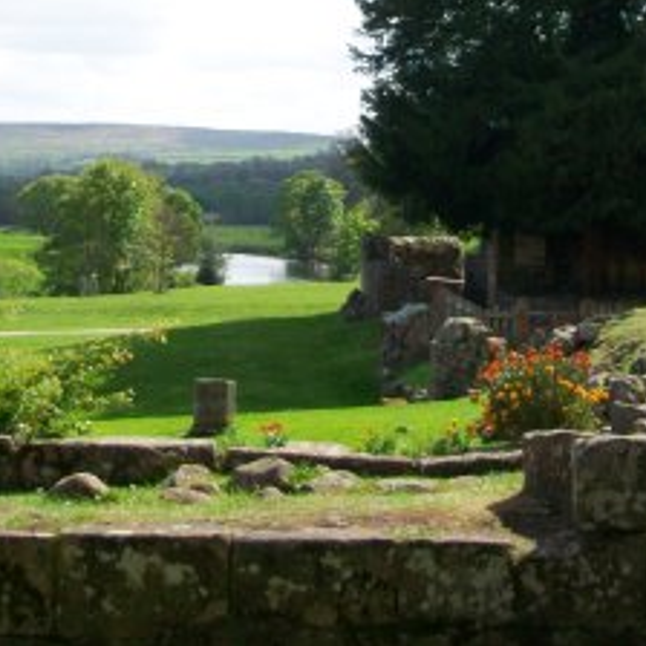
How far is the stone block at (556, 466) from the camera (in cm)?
712.1
